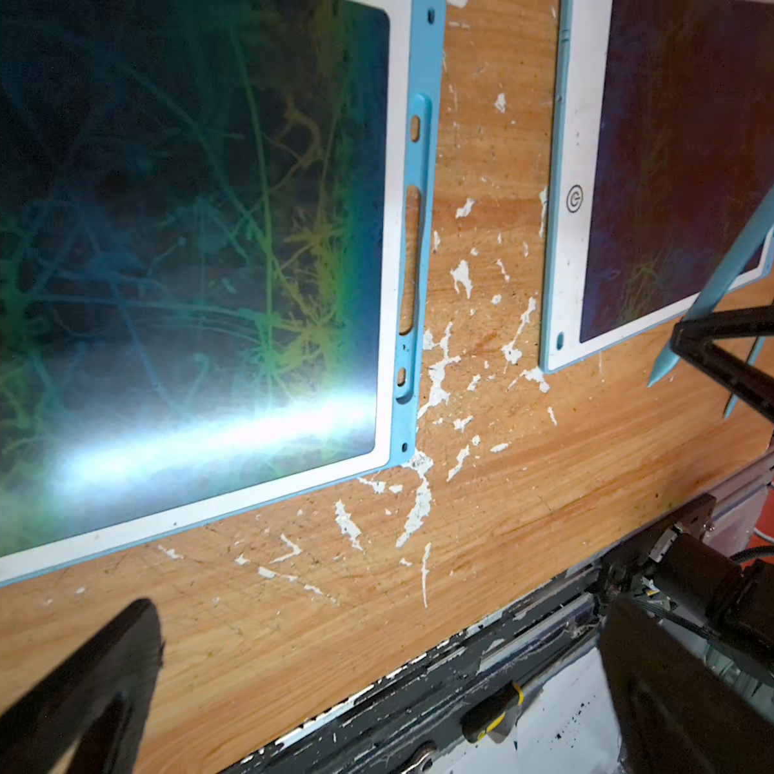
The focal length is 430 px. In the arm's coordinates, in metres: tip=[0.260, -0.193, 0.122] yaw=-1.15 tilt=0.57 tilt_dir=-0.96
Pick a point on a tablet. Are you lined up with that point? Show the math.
Tablet: pixel (689, 82)
Going straight down, the gripper lands at: (242, 431)
Error right in the picture ≈ 0.274 m
Error up in the picture ≈ 0.140 m
Picture right, in the arm's axes = (cos(yaw), sin(yaw)) = (cos(-1.15), sin(-1.15)) = (0.408, -0.913)
Picture up, in the arm's axes = (-sin(yaw), cos(yaw)) = (0.913, 0.408)
Move = error right · picture right + error up · picture up = 0.274 · (0.408, -0.913) + 0.140 · (0.913, 0.408) = (0.240, -0.193) m
New position = tip + move = (0.260, -0.193) + (0.240, -0.193) = (0.500, -0.386) m
Distance to move = √(0.240² + (-0.193)²) = 0.308 m
Lined up (within 0.02 m)? 0.308 ≥ 0.02, so no
